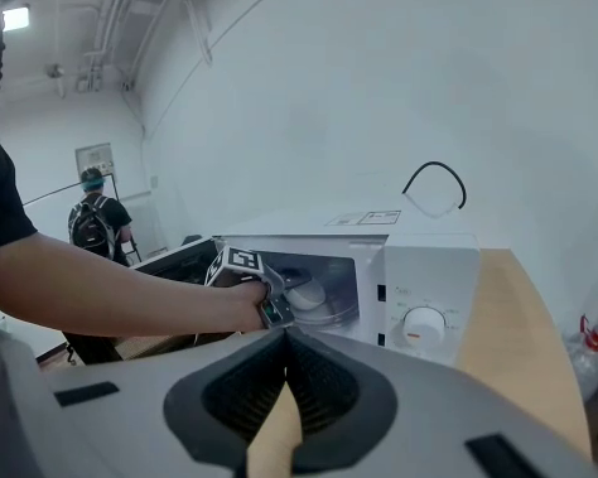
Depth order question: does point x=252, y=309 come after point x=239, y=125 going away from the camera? No.
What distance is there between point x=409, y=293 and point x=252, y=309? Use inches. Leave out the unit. 8.0
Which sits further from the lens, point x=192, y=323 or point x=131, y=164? point x=131, y=164
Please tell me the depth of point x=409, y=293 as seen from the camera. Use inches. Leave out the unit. 6.1
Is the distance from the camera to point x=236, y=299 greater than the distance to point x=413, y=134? No.
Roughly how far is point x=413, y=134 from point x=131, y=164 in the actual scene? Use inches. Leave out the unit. 108.0
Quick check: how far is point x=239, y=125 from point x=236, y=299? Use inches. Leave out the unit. 38.9
